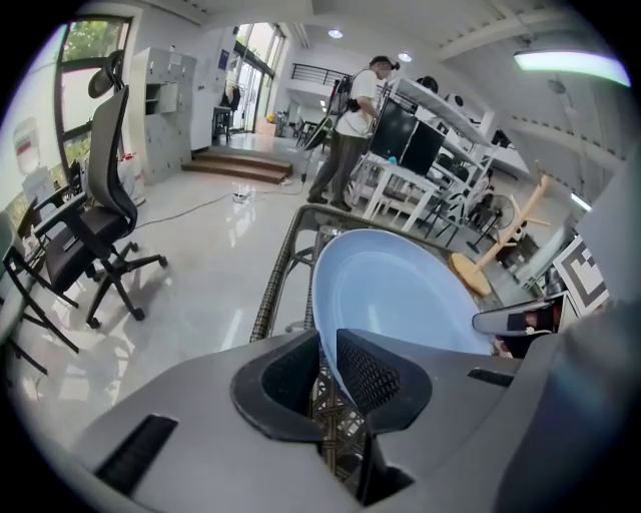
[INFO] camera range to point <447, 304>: 0.17 metres.
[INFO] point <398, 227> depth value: 1.98 metres.
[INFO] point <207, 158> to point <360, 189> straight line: 2.56 metres.
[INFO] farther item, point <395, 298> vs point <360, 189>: Point <360, 189>.
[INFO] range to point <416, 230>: 2.13 metres.
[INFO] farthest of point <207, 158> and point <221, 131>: Point <221, 131>.
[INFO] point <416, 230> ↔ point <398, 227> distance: 0.42 metres.
